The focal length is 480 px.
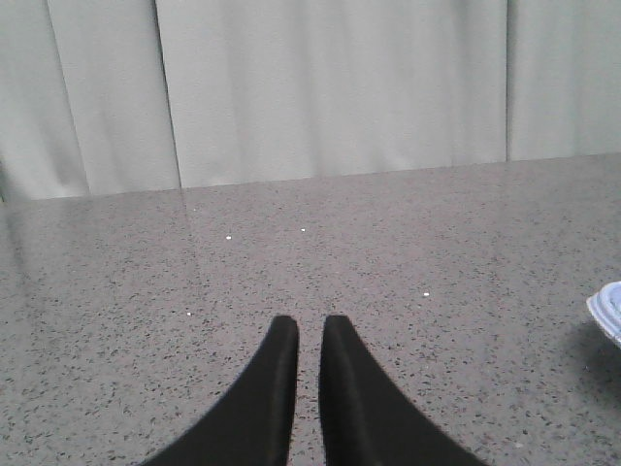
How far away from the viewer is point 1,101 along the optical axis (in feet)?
1.983

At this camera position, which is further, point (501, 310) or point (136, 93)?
point (136, 93)

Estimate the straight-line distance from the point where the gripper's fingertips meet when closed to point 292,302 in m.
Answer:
0.223

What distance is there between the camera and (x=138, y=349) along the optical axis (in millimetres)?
298

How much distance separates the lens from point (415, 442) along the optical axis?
6.7cm

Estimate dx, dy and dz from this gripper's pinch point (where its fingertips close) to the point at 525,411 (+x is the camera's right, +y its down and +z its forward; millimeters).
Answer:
(100, 59, 109)

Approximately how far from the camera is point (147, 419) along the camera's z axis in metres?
0.240

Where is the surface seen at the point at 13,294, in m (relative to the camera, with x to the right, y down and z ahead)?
(-0.237, 0.064, 0.383)

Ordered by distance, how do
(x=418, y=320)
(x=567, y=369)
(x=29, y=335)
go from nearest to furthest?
(x=567, y=369) → (x=418, y=320) → (x=29, y=335)

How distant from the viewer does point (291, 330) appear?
0.101 m

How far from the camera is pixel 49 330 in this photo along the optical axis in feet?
1.078

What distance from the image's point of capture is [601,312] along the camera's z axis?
0.232 m

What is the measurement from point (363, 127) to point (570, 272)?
1.150 feet

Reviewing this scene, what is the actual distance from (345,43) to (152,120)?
26.4 centimetres

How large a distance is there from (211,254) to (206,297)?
78 mm

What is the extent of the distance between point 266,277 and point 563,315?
0.207 metres

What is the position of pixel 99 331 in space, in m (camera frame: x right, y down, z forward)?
(-0.141, 0.079, 0.322)

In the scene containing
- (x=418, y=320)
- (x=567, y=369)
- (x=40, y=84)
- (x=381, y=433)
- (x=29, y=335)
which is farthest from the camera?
(x=40, y=84)

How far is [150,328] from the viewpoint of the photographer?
1.048ft

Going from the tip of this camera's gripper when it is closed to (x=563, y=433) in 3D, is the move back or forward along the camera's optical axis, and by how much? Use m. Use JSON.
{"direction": "forward", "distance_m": 0.095}

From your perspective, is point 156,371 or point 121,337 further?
point 121,337

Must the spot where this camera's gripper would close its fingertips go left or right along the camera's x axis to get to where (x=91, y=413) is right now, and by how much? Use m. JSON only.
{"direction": "left", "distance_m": 0.113}

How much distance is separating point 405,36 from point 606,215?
1.019 ft

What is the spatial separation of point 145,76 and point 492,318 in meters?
0.493

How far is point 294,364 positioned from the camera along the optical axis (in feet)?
0.293

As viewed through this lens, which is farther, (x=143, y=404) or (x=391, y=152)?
(x=391, y=152)

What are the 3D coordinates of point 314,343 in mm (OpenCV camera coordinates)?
(2, 78, 289)
